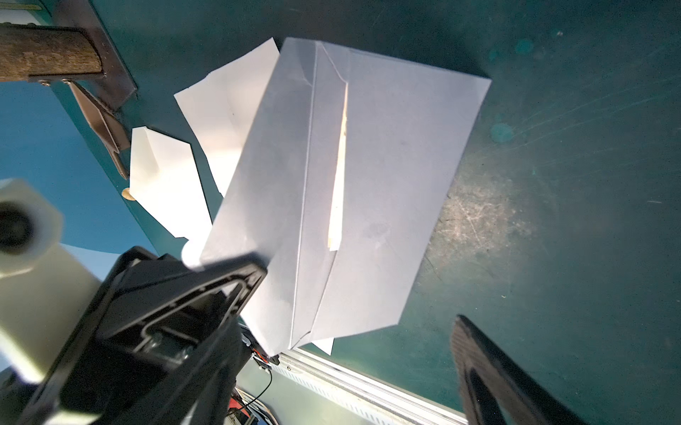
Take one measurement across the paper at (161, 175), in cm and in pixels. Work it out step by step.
Actual size ≈ 21.6 cm
Opposite edges: (149, 129), (178, 237)
Size in pixels = sqrt((178 - 149)^2 + (237 - 129)^2) = 112 px
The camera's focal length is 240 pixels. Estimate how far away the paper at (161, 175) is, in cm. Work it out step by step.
Distance = focal length * actual size / size in pixels = 240 * 21.6 / 112 = 46.3 cm
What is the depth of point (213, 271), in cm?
13.1
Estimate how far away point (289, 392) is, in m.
0.604
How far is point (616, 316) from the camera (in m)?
0.171
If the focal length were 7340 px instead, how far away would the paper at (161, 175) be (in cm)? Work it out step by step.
Distance = focal length * actual size / size in pixels = 7340 * 21.6 / 112 = 1415.6 cm
